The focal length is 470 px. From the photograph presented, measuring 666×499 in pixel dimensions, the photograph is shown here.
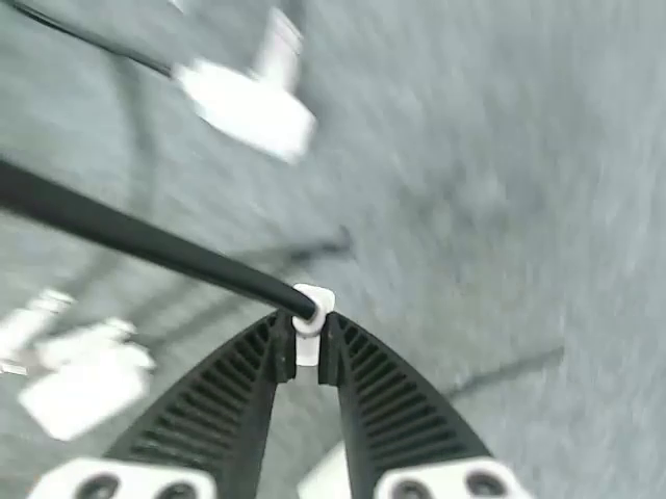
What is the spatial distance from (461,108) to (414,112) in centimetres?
2.8

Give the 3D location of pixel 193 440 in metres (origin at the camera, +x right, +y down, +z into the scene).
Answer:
(-0.025, 0.032, 0.079)

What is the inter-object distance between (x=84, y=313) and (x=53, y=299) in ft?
0.052

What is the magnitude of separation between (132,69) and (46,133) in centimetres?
5.1

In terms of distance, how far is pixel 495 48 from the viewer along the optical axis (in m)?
0.261

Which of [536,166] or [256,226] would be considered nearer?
[256,226]

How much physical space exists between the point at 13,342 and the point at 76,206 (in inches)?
8.09

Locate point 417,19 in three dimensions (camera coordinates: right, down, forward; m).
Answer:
(0.039, -0.122, 0.249)

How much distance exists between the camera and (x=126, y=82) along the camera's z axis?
22.7 cm

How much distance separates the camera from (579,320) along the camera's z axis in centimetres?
30.4

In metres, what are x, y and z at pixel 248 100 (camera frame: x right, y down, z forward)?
(-0.043, -0.068, 0.214)

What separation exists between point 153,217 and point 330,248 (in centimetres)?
9.4

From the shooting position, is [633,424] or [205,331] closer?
[205,331]

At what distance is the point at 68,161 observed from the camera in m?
0.227

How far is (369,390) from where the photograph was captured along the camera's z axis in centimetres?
9.8

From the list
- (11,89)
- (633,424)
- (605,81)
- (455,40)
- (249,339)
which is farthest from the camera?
(633,424)

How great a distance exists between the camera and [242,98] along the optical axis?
0.699ft

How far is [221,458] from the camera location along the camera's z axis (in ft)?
0.252

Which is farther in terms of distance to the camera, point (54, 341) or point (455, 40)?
point (455, 40)

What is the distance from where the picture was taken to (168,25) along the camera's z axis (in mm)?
226

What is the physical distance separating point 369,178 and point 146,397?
170 mm

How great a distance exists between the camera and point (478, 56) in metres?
0.260

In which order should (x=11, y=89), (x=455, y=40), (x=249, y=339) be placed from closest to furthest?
(x=249, y=339) < (x=11, y=89) < (x=455, y=40)
